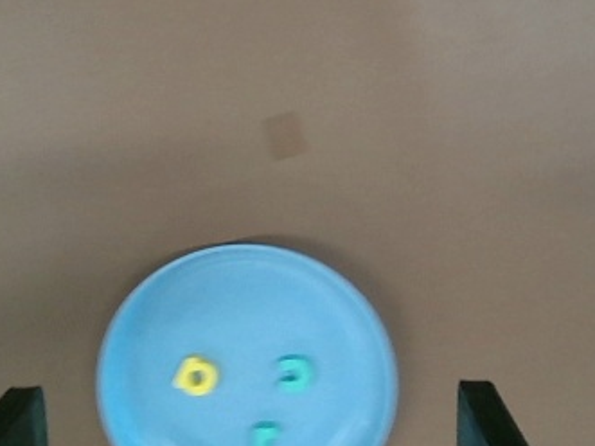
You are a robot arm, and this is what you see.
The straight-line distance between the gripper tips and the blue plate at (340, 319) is 321 millimetres.
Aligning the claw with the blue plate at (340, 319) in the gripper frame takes 37 millimetres right and 89 millimetres down.
